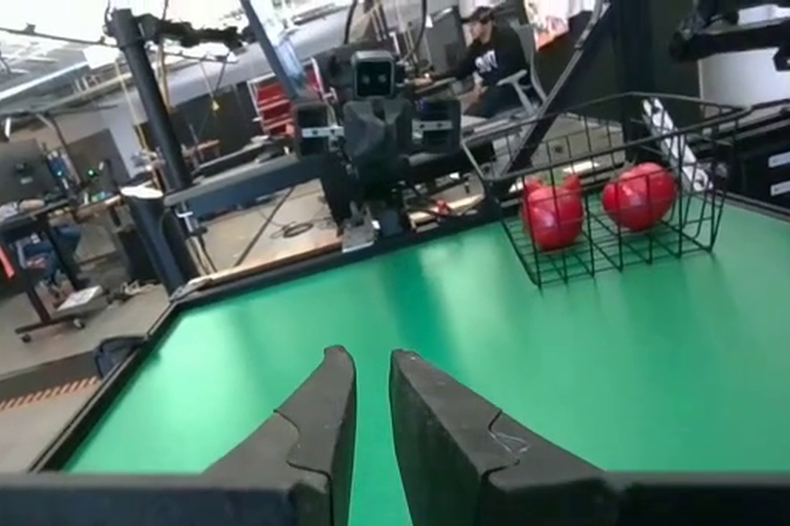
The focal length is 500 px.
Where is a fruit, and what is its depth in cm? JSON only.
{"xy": [554, 207], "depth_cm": 57.3}
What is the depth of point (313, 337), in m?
0.59
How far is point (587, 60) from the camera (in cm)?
70.1
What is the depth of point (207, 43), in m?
1.44
